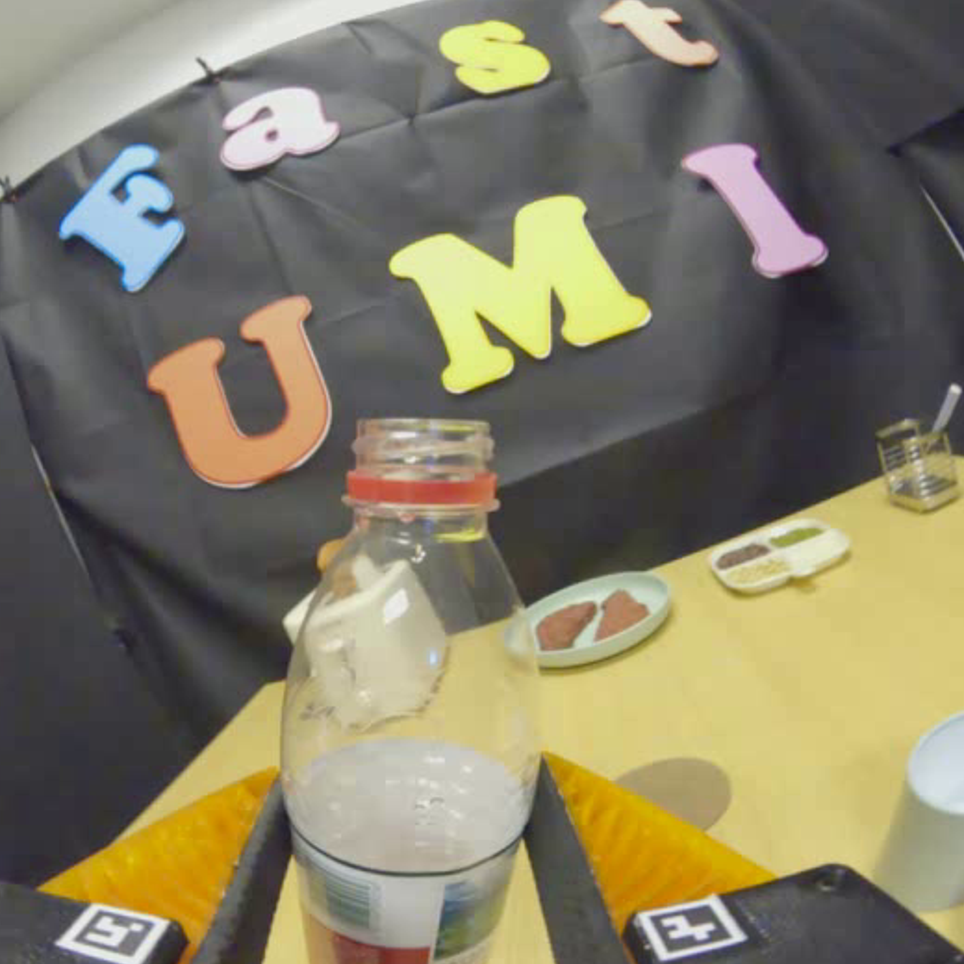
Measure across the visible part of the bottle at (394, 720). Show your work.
True size ≈ 5.1 cm
Opposite edges: (282, 720), (538, 720)
Size in the image = 538 - 282 = 256 px
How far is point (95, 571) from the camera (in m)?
0.981
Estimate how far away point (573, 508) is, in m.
0.890
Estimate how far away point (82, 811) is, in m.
0.777
